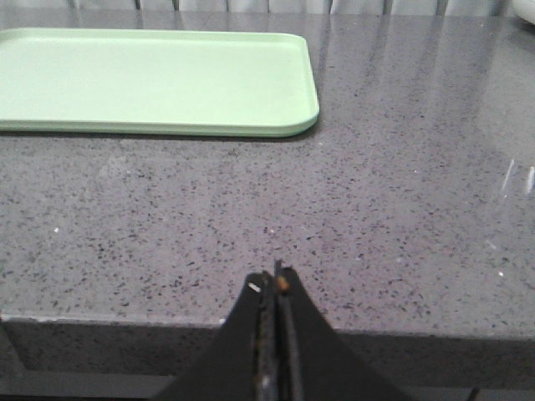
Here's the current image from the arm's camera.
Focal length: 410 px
Input: State the lateral offset of the tray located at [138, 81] with respect to the gripper tips.
(a) 13 centimetres right
(b) 13 centimetres left
Output: b
Input: Project the fingertip-to-tray vector onto the approach axis: how long is it?
(a) 19 centimetres
(b) 30 centimetres
Output: b
Input: In the camera's picture, would you move the gripper up or down to point at the tray?
(a) down
(b) up
Output: b
